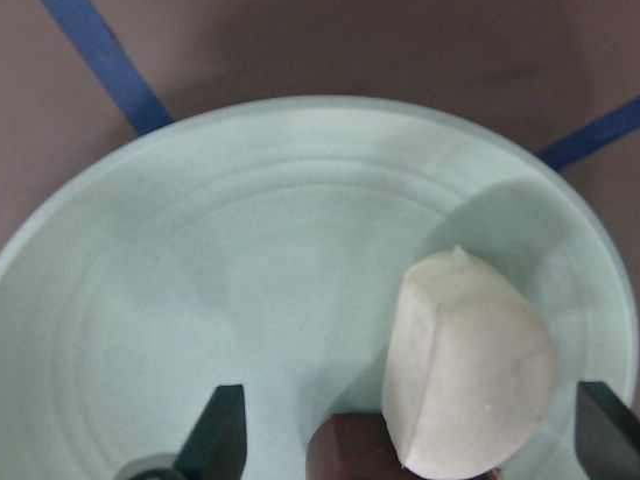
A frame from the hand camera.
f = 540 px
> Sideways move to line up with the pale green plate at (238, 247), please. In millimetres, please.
left: 50
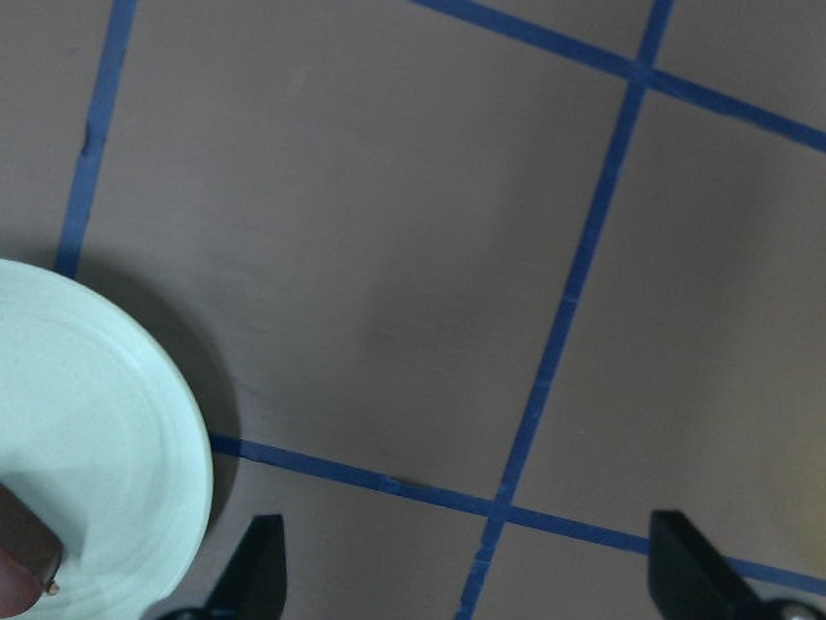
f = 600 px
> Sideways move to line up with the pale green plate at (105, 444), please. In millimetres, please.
left: 161
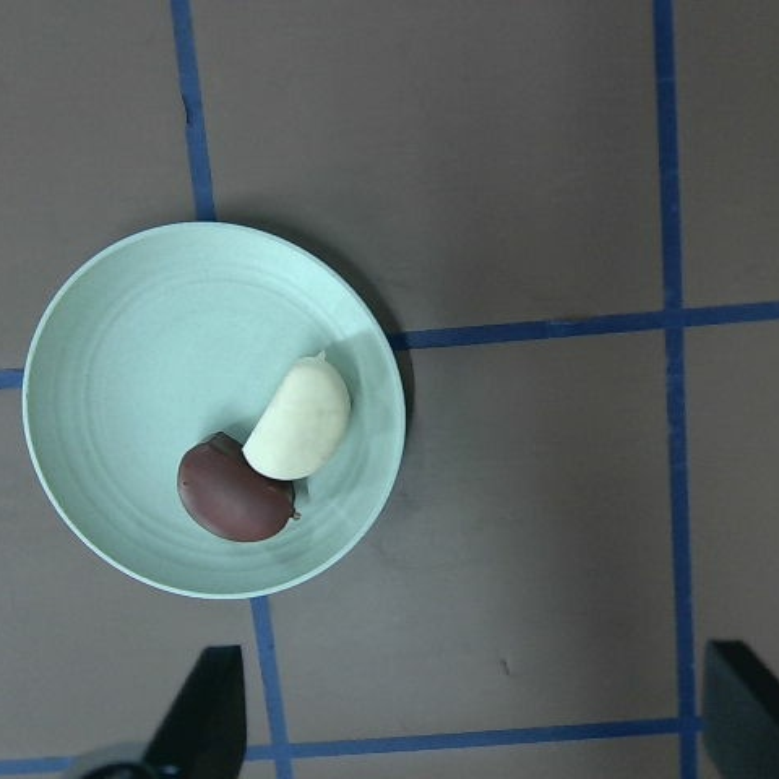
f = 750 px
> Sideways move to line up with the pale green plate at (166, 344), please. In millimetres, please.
left: 145
